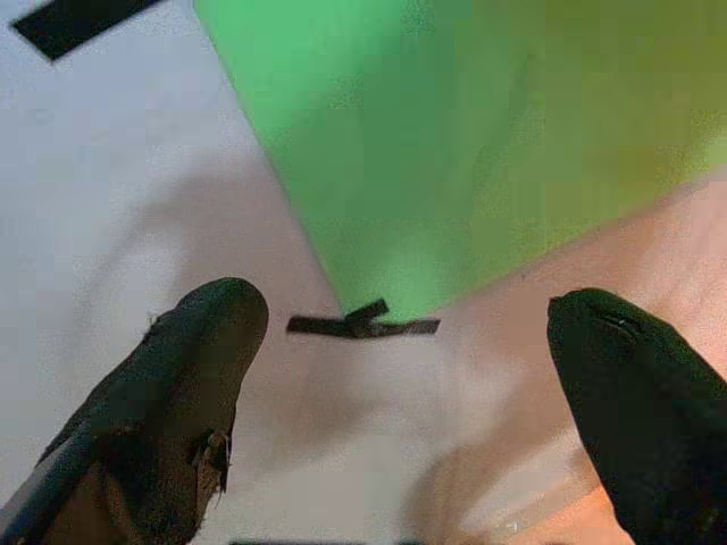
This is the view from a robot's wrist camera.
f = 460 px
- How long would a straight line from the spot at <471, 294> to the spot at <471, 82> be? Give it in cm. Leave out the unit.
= 15.9
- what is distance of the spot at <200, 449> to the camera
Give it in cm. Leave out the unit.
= 7.1
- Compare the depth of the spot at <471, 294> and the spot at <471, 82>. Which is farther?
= spot at <471, 294>
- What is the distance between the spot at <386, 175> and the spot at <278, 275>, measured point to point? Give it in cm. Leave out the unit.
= 8.8
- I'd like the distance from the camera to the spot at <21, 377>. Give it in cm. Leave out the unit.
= 26.2
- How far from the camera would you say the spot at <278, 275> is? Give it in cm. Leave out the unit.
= 28.3
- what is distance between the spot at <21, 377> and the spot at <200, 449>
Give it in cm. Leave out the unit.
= 25.8
